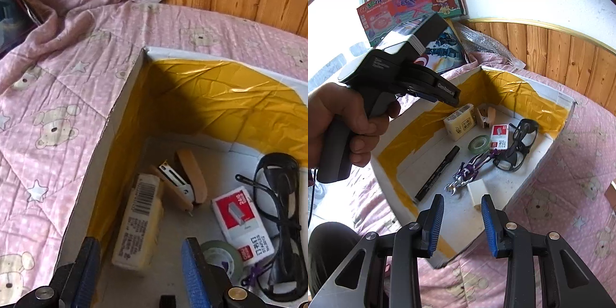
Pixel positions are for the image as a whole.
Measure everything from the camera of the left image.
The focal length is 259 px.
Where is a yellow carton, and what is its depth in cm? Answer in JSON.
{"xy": [139, 222], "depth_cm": 18.6}
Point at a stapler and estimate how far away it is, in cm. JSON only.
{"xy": [186, 179], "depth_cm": 23.6}
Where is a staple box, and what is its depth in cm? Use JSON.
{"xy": [244, 225], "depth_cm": 21.5}
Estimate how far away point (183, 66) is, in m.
0.181
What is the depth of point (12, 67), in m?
0.321
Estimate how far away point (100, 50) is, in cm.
34.5
